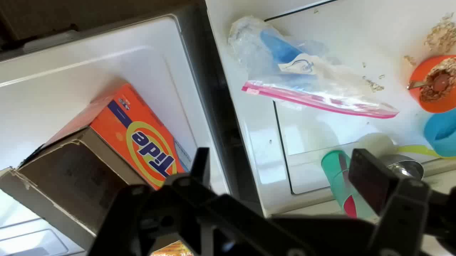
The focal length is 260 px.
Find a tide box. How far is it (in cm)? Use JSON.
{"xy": [114, 149], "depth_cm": 36.9}
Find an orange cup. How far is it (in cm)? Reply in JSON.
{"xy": [444, 105], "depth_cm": 52.6}
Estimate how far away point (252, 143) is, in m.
0.595
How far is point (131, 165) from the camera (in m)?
0.388
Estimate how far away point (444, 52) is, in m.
0.512
